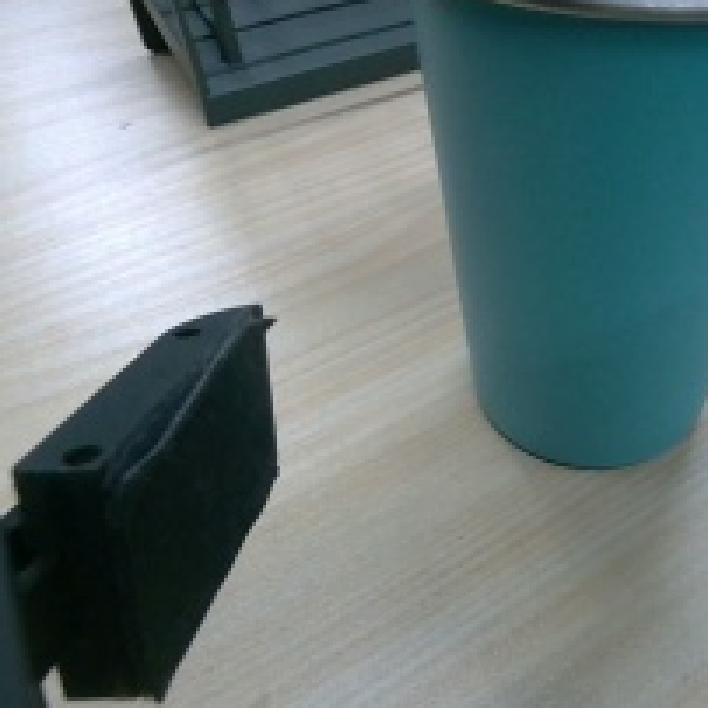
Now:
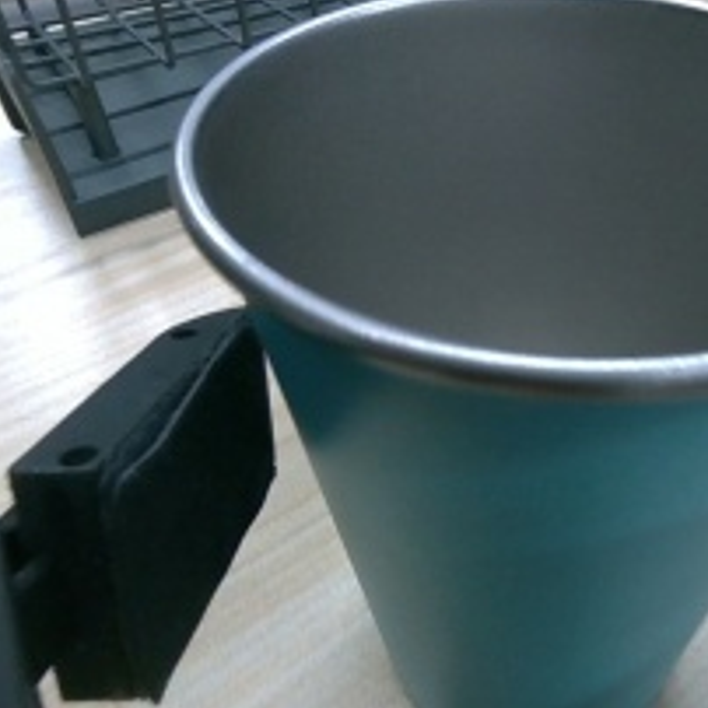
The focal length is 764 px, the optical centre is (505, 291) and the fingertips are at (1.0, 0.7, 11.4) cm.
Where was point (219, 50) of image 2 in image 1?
out of view
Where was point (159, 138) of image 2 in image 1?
[271, 48]
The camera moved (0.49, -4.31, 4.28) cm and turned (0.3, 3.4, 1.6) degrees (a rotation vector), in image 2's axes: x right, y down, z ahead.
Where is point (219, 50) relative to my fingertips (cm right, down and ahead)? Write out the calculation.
Same point in image 1: out of view, so can't triangulate
Depth by eye ≈ 32.0 cm
Right of the camera ≈ -12.1 cm
Down from the camera ≈ -10.2 cm
From the fingertips = (right, down, depth) − fingertips = (-12.1, -10.2, 32.0) − (1.0, 0.7, 11.4) = (-13.1, -10.9, 20.6) cm
If I closed now, would that point be between the fingertips? no
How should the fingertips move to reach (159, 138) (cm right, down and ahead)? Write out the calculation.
Same point in image 1: (271, 48)
Lens distortion: small
Corrected for the turn = (271, 48) rotated by (-0.3, -3.4, -1.6) degrees = (214, 55)
Shift in y = 55 − 138 = -83 px
Pixels from centre = 55 − 291 = -236 px
Depth = (focal length × move down − pixels from centre × move ahead) ÷ shift = (764 × (-4.31) − (-236) × 4.28) ÷ (-83) = (-3292.84 − (-1010.08)) ÷ (-83) = -2282.76 ÷ (-83) = 27.5 cm
Right of the camera = (x − centre x) × depth ÷ focal length = (159 − 505) × 27.5 ÷ 764 = -12.5 cm
Down from the camera = (y − centre y) × depth ÷ focal length = (138 − 291) × 27.5 ÷ 764 = -5.5 cm
From the fingertips = (right, down, depth) − fingertips = (-12.5, -5.5, 27.5) − (1.0, 0.7, 11.4) = (-13.5, -6.2, 16.1) cm
If I closed now, would that point be between the fingertips? no
